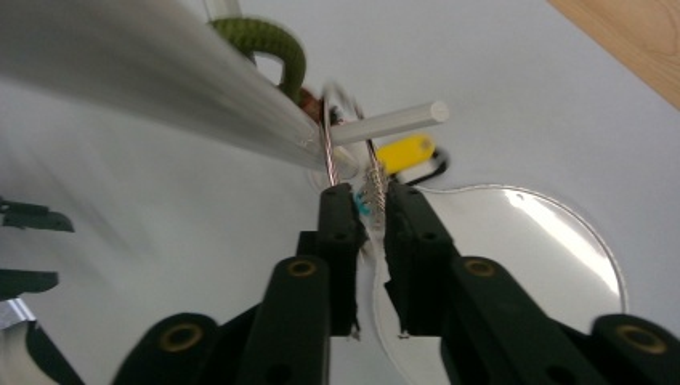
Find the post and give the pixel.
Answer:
(161, 72)

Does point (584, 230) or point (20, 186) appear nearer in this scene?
point (584, 230)

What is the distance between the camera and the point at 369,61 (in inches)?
10.82

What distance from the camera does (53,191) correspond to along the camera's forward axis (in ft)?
1.071

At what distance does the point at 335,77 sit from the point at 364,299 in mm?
177

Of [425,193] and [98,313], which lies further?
[98,313]

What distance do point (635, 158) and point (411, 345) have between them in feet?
0.676

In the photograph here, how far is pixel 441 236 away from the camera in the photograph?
0.078m

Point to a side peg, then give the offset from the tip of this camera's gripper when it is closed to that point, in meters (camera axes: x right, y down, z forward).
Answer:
(393,122), offset (0.009, -0.029, 0.000)

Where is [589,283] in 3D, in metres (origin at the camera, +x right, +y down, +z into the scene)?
(0.176, 0.064, 0.243)

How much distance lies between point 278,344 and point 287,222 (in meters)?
0.236

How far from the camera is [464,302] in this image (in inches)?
2.52

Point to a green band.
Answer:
[273,40]

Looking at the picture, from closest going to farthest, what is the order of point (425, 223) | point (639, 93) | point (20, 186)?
point (425, 223) < point (639, 93) < point (20, 186)

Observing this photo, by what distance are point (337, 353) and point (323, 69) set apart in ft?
0.749

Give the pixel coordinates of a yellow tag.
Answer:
(406, 149)

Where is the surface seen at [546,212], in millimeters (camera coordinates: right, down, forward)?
(148, 15, 249)

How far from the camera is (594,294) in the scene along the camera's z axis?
24.2 cm

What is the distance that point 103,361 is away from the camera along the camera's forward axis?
317 mm

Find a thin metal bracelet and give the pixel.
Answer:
(326, 151)

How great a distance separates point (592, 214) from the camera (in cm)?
24.5

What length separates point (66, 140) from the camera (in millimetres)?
324
